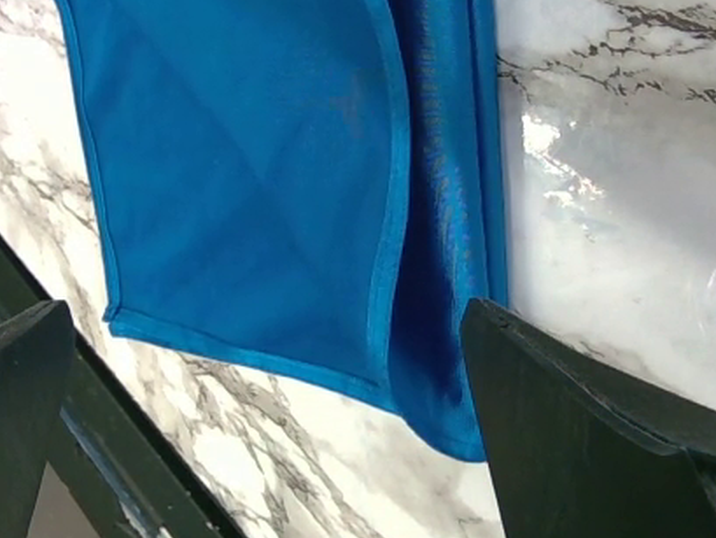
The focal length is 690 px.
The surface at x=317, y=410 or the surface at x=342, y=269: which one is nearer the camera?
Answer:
The surface at x=342, y=269.
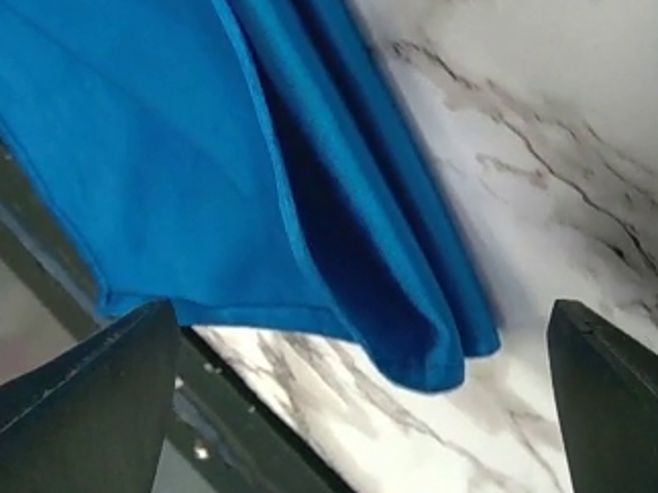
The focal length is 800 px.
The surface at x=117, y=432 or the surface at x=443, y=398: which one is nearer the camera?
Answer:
The surface at x=117, y=432.
